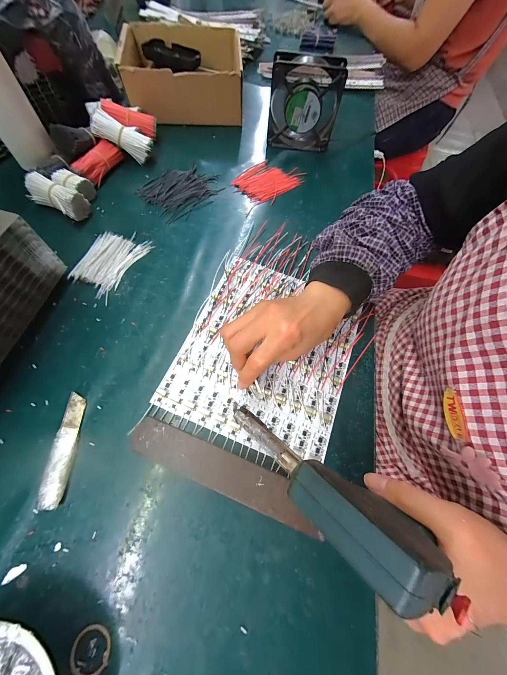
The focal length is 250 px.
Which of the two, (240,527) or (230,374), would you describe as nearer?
(240,527)

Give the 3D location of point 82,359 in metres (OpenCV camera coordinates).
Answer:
(-0.202, 0.026, 0.290)

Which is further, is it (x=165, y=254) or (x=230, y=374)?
(x=165, y=254)

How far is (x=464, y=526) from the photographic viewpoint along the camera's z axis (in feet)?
0.501

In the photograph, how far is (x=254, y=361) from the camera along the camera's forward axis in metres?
0.234

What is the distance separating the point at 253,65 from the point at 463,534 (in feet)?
3.016

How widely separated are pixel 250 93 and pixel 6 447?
2.612 feet

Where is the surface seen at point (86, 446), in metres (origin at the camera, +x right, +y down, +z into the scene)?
(-0.170, 0.111, 0.250)

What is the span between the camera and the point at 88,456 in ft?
0.808

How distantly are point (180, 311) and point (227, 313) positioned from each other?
0.063 meters

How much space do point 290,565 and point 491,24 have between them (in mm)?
1233

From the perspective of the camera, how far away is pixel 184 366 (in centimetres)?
29.1

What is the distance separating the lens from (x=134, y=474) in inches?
9.59

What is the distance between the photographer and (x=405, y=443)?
1.066 feet

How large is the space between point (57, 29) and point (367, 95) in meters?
0.621

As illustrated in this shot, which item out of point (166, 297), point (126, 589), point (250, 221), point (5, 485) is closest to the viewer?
point (126, 589)

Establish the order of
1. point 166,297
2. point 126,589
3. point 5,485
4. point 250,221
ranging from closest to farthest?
point 126,589 → point 5,485 → point 166,297 → point 250,221

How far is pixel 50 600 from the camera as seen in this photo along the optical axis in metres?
0.201

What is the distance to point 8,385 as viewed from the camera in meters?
0.270

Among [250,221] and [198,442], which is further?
[250,221]

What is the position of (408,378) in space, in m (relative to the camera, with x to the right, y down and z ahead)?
(0.180, 0.048, 0.285)

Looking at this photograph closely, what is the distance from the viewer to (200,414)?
0.267 meters

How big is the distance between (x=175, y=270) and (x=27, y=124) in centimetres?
32.6
